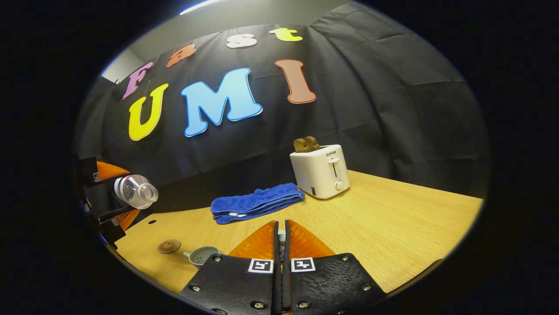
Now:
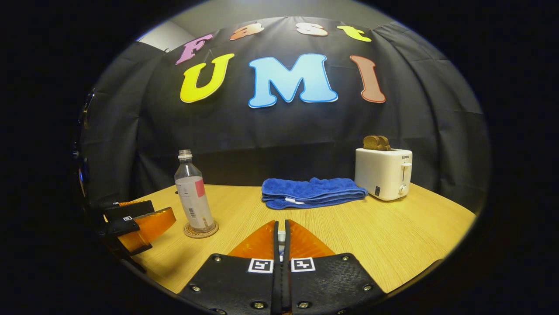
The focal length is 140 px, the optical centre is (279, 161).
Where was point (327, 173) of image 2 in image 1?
[270, 182]
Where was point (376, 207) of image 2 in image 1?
[313, 207]
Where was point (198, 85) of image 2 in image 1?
[141, 121]
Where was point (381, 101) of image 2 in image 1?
[311, 100]
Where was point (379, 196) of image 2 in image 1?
[316, 195]
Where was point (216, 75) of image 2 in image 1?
[154, 109]
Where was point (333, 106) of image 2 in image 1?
[260, 118]
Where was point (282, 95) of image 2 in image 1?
[211, 119]
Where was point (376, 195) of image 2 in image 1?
[314, 195]
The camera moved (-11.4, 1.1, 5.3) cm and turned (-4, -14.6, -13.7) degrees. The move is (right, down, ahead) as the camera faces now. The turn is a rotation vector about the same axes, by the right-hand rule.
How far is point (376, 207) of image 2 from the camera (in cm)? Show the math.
In image 1: (313, 207)
Lens distortion: too large to triangulate
Estimated depth ≈ 30.8 cm
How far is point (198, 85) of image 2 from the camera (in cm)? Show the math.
In image 1: (141, 121)
Lens distortion: too large to triangulate
Estimated depth ≈ 54.7 cm
